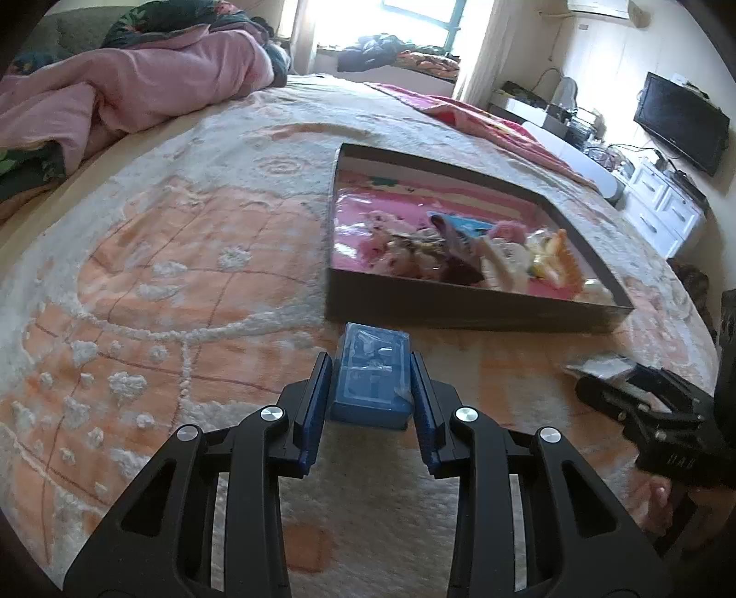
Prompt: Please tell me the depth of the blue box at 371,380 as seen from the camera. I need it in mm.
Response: 101

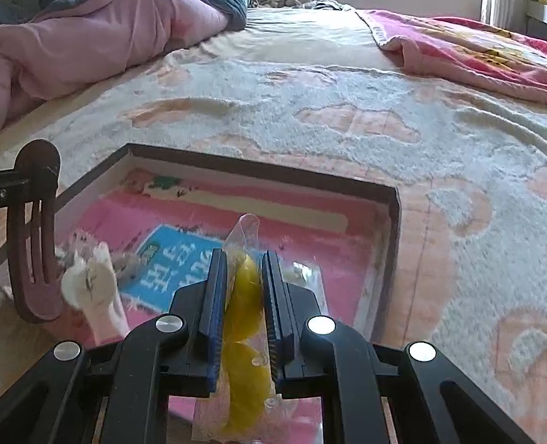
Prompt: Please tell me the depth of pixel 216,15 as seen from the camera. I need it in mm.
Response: 887

